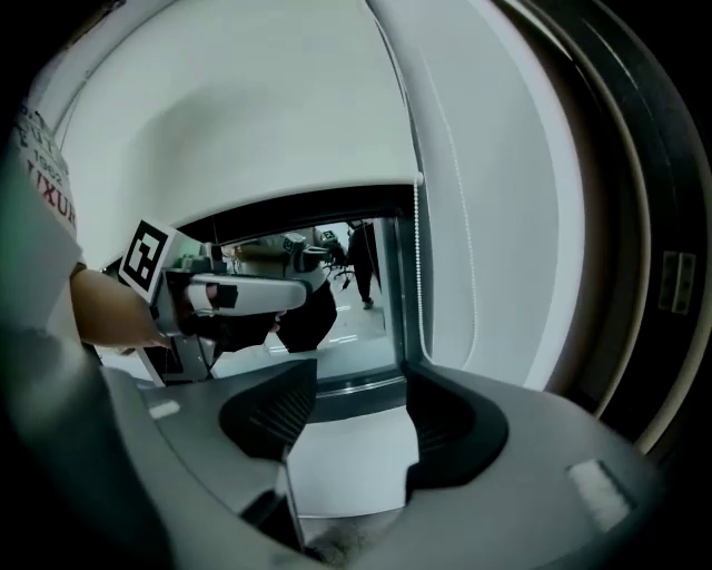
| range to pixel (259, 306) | 124 millimeters |
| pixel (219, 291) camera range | 112 millimeters |
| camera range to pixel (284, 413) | 60 millimeters |
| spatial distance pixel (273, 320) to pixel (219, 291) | 70 millimeters |
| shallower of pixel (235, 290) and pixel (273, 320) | pixel (235, 290) |
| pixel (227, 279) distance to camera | 113 millimeters |
